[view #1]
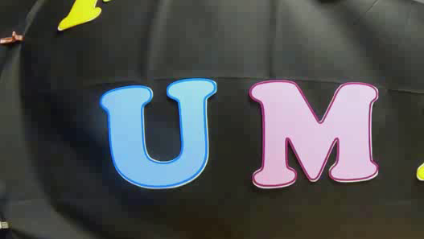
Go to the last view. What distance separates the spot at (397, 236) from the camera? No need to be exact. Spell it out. Five hundred thirty-six millimetres
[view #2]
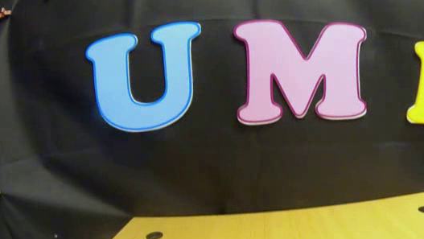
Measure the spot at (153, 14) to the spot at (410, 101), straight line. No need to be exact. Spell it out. Seven hundred seventy-five millimetres
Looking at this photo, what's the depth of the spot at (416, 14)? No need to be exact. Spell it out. Five hundred thirty-five millimetres
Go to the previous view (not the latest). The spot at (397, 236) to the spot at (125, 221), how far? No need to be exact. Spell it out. Eight hundred twenty-one millimetres
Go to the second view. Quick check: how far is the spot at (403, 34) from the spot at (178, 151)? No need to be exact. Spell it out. Seven hundred forty-five millimetres
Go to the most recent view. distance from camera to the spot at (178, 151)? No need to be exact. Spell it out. Seven hundred seventeen millimetres
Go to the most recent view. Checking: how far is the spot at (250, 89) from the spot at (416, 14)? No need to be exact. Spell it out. Five hundred sixty-seven millimetres
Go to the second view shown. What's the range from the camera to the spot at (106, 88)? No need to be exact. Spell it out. Six hundred eighty-nine millimetres
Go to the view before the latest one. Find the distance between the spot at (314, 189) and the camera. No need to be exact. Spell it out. Six hundred eleven millimetres
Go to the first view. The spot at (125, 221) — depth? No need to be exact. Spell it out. Six hundred eighty-one millimetres
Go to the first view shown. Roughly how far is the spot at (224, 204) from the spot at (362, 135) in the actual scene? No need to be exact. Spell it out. Four hundred twenty-eight millimetres
